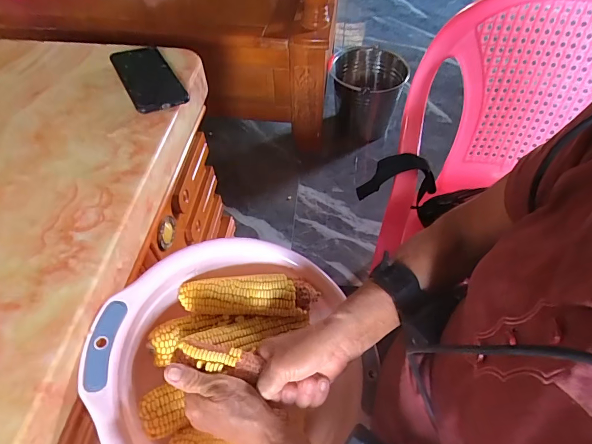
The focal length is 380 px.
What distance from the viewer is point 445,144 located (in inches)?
55.58

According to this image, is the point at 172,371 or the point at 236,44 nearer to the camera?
the point at 172,371

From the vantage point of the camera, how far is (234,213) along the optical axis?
110.9 cm

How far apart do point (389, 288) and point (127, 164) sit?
0.343 meters

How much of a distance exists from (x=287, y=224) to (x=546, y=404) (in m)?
0.917

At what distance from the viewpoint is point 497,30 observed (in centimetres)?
62.3

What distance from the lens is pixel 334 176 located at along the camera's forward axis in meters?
1.238

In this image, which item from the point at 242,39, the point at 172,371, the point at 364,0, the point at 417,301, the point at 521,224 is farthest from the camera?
the point at 364,0

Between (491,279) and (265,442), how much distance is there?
23.3 cm

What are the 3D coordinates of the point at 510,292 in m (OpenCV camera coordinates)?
(0.151, 0.050, 0.267)

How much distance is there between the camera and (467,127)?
722 mm

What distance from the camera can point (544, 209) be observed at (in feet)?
0.932

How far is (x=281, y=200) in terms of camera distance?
1.171m

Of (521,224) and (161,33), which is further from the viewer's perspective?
(161,33)

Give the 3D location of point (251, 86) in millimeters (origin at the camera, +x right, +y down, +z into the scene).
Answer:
(-134, -412, 1169)

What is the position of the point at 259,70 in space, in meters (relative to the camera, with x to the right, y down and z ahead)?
(-0.108, -0.443, 1.124)

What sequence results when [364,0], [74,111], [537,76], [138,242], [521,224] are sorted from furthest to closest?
1. [364,0]
2. [537,76]
3. [74,111]
4. [138,242]
5. [521,224]

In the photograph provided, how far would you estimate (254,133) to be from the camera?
1.449 meters

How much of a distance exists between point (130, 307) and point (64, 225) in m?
0.120

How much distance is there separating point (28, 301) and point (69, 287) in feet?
0.125

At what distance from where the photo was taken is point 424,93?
647mm

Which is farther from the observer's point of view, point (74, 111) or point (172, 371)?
point (74, 111)

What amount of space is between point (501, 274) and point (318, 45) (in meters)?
0.915
